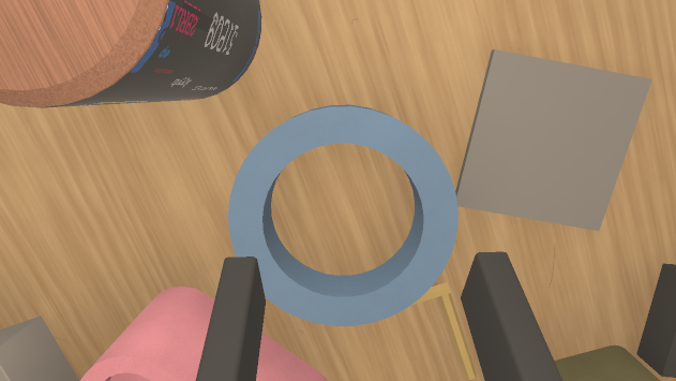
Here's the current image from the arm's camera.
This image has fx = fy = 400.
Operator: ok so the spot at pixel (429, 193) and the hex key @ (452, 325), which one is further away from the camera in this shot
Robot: the hex key @ (452, 325)
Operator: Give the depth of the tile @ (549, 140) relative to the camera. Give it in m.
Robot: 0.200 m
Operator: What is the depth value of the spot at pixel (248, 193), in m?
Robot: 0.187 m
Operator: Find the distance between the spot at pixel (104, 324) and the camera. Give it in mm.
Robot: 231 mm
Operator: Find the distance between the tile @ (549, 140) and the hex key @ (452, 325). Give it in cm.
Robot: 11.0 cm
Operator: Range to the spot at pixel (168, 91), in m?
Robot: 0.135 m
